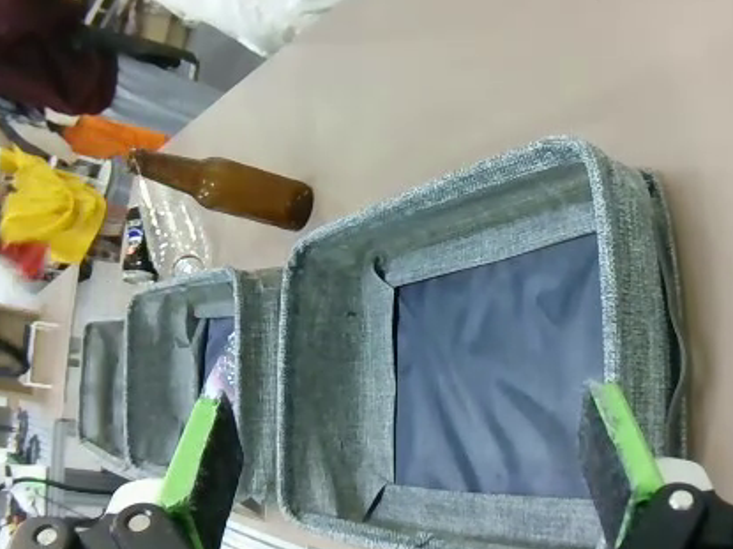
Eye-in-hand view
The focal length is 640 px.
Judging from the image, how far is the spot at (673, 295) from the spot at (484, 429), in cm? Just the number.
16.3
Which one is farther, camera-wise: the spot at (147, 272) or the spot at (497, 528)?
spot at (147, 272)
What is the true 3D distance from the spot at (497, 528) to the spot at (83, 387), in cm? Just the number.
85.2
